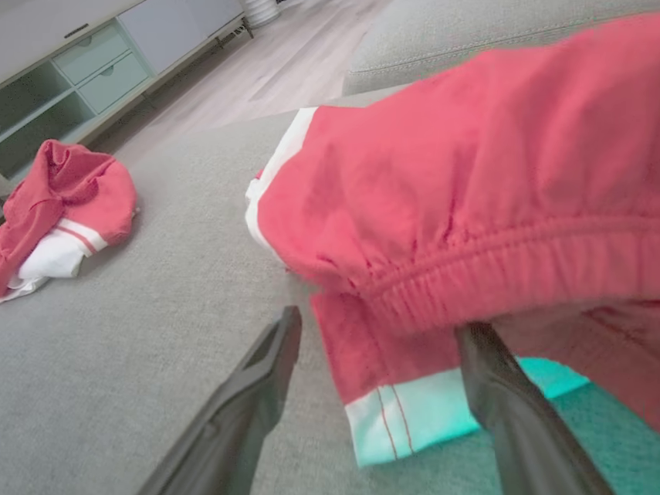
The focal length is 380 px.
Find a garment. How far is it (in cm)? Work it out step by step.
Position in the image: (71, 202)
Edges: (20, 291), (107, 155)
Span in pixels = √((107 − 20)² + (291 − 155)²) = 161 px
True span ≈ 15.7 cm
Distance from the camera = focal length × true span ÷ span in pixels = 380 × 15.7 ÷ 161 = 37.1 cm
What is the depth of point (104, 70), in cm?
189.0
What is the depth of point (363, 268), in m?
0.104
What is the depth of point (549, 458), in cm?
6.5
